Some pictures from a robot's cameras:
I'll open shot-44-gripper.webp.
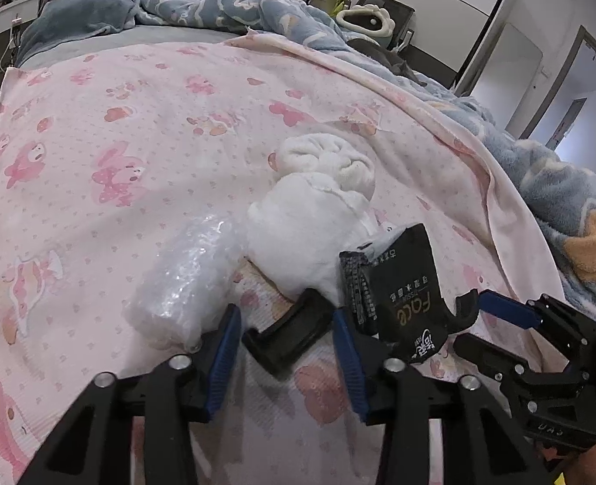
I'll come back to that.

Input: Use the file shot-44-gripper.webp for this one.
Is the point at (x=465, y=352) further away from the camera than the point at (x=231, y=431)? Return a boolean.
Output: True
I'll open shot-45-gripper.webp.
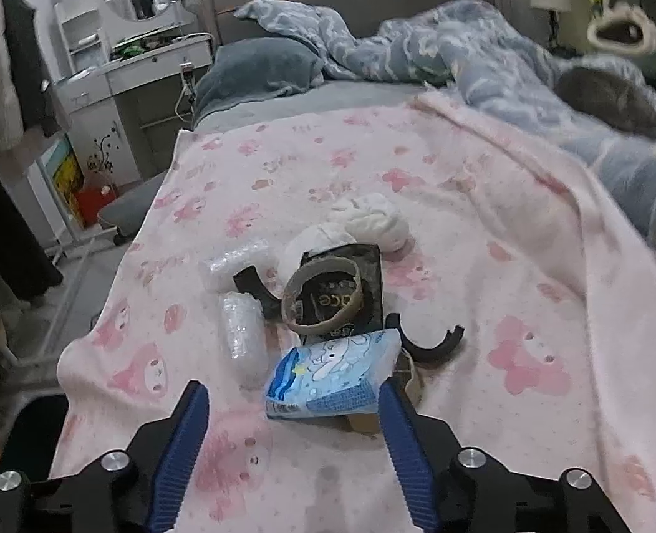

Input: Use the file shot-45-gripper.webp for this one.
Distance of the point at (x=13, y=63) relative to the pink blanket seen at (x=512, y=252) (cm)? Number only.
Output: 129.3
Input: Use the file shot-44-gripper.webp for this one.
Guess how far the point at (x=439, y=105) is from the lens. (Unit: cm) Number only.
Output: 27.9
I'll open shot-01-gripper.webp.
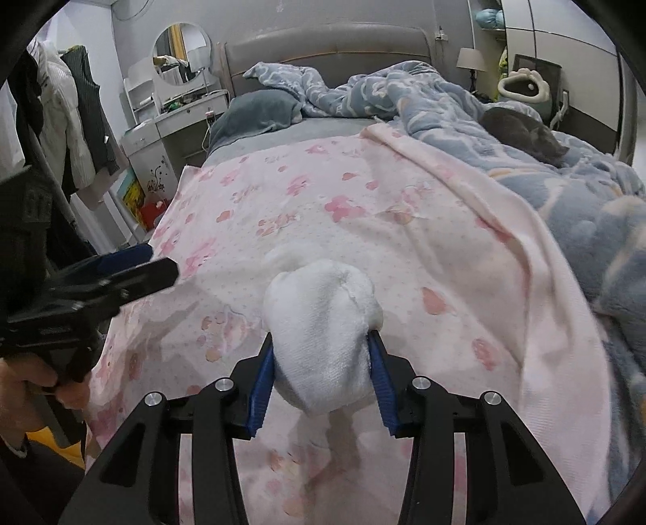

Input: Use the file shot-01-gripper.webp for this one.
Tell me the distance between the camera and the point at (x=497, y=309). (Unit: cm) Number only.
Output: 15.2
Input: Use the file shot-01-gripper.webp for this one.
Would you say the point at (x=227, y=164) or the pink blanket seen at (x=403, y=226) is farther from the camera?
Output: point at (x=227, y=164)
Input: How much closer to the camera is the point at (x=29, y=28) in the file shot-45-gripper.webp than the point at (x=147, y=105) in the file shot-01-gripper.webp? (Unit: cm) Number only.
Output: 42.3
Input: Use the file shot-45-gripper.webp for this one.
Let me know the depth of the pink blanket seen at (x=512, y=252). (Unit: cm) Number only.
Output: 31.4
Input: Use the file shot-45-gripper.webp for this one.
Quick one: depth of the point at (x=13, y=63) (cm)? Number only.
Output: 71.8
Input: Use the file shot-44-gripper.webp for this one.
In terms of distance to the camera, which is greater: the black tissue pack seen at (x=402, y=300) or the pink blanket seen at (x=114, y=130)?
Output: pink blanket
